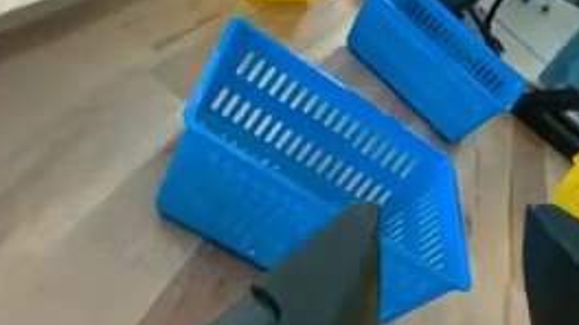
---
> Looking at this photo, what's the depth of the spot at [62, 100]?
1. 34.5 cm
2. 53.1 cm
1
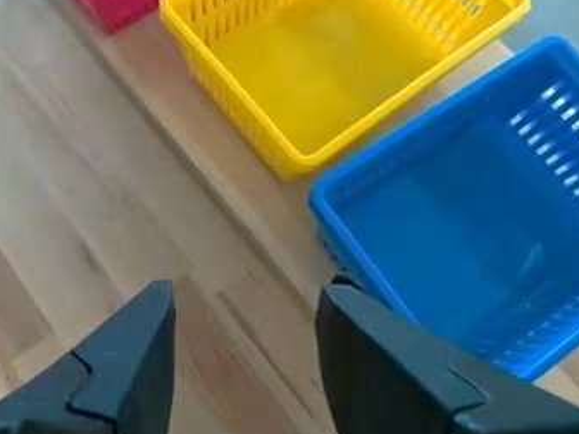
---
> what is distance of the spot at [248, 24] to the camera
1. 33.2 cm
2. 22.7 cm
1
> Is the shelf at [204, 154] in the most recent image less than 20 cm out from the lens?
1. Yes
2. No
2
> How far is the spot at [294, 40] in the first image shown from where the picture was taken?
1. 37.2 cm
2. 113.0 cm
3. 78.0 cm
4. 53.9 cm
4
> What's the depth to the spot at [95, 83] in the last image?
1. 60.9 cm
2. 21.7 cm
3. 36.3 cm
3
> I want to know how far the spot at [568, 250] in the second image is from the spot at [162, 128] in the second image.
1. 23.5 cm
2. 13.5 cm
1
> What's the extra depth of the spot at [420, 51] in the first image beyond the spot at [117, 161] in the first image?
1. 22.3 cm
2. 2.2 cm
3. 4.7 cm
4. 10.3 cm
1
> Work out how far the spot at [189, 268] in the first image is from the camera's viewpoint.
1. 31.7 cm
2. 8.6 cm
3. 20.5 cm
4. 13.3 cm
1
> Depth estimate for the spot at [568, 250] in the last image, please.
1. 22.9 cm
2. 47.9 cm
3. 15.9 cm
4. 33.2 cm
4
